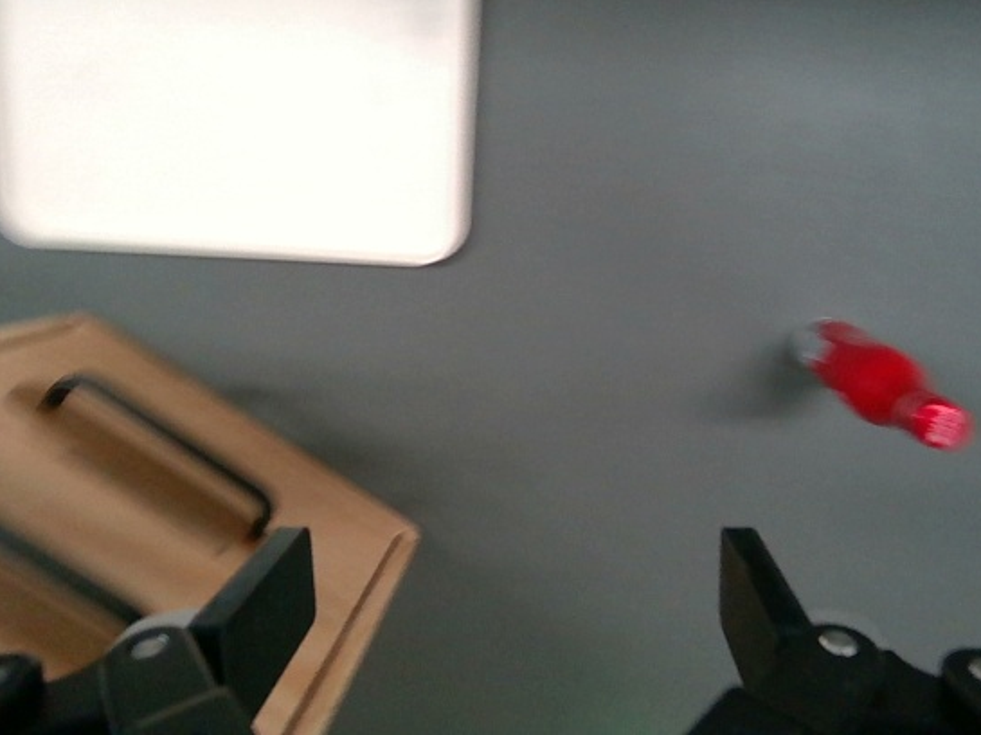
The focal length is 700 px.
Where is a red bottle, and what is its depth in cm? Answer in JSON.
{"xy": [882, 386], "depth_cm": 43.2}
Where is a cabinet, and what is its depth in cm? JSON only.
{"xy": [130, 501], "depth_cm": 43.3}
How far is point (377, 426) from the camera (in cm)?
58.9
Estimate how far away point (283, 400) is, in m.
0.587
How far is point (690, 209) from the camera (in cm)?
55.1
